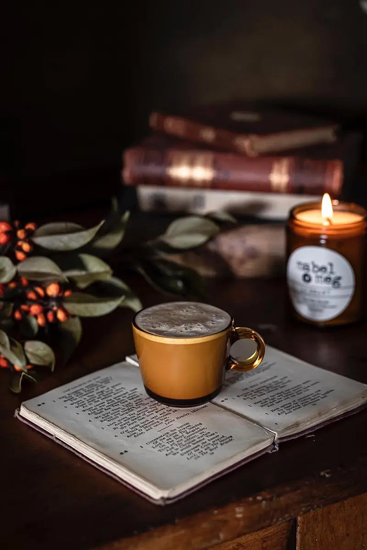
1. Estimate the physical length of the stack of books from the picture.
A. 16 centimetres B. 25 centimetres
B
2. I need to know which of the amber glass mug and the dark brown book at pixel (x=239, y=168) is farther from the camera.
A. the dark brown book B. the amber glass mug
A
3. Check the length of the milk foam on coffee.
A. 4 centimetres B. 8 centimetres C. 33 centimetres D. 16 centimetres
B
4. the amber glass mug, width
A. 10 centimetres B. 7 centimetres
A
